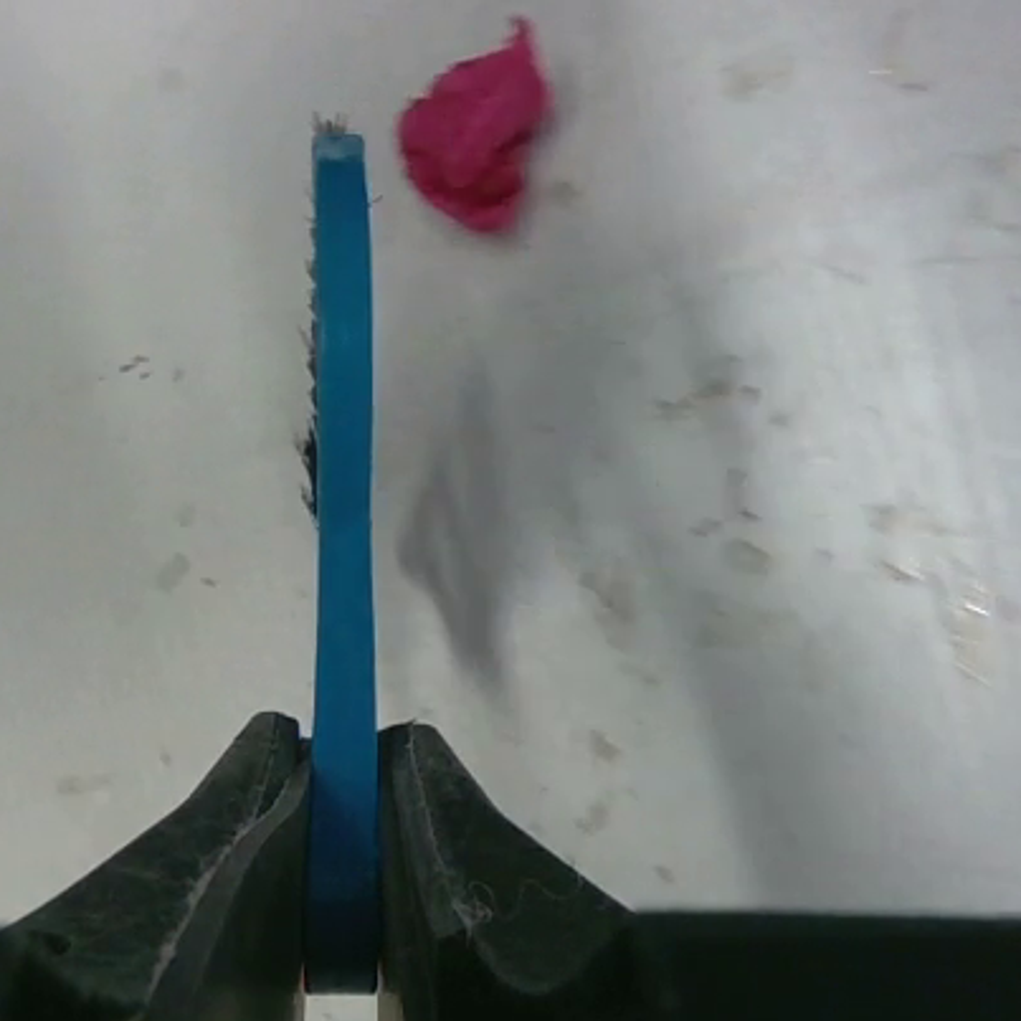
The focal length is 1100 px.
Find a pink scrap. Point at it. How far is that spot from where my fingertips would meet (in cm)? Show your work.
Where the fingertips would meet: pixel (342, 741), depth ≈ 14.9 cm
Pink scrap: pixel (464, 127), depth ≈ 25.8 cm
Ahead = object depth − fingertip depth = 25.8 − 14.9 = 10.9 cm
Right of the fingertips ≈ 2.7 cm
Down from the fingertips ≈ -13.1 cm
Distance = √(ahead² + right² + down²) = √(10.9² + 2.7² + (-13.1)²) = 17.3 cm
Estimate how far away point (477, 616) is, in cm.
27.6
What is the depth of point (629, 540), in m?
0.261
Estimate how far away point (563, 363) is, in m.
0.268
